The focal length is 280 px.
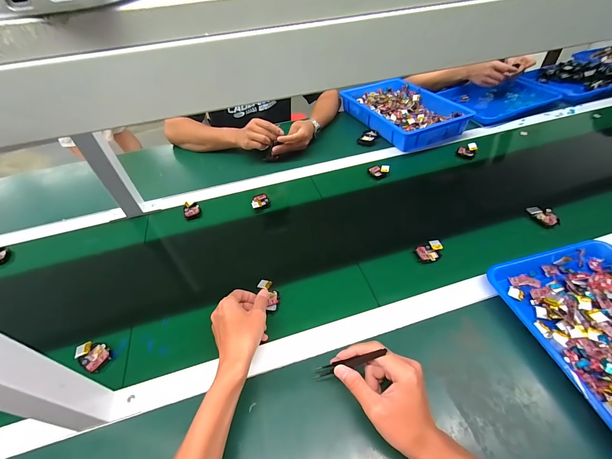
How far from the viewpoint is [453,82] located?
38.42 inches

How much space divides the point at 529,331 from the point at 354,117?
2.520 ft

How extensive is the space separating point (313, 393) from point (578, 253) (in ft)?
1.644

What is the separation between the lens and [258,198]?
2.208 ft

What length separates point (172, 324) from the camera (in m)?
0.476

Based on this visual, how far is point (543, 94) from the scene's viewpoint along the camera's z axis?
3.113 feet

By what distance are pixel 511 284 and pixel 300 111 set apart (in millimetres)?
882

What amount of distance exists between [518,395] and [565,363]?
0.238ft

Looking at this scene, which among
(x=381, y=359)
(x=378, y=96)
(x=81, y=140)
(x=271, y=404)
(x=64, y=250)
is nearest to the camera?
(x=381, y=359)

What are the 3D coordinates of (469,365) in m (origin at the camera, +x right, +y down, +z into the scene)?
(0.235, 0.196, 0.405)

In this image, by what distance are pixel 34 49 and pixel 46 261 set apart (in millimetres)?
685

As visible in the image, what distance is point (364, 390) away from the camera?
328mm

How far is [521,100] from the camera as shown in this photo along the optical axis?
94.8 centimetres

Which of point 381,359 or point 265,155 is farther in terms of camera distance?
point 265,155

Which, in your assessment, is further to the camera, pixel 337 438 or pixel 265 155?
pixel 265 155

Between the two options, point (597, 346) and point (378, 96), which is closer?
point (597, 346)

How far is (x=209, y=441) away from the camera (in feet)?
0.983

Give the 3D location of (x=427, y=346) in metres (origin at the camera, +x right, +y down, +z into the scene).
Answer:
(0.184, 0.177, 0.426)

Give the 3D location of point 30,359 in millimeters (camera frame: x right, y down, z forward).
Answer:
(-286, 135, 293)

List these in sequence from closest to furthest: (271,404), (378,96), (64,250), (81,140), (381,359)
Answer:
1. (381,359)
2. (271,404)
3. (81,140)
4. (64,250)
5. (378,96)

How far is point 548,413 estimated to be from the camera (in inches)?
14.01

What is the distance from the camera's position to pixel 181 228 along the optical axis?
66.0 centimetres

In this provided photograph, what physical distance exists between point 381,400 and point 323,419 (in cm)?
10.1
